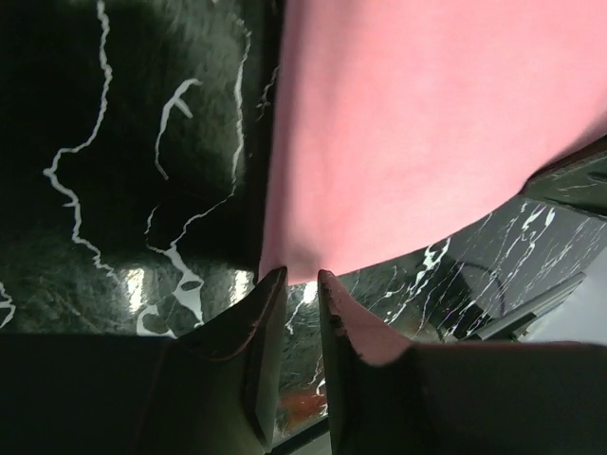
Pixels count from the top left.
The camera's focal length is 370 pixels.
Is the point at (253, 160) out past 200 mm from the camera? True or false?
False

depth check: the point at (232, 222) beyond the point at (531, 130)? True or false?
False

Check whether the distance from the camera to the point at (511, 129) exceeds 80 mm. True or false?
True

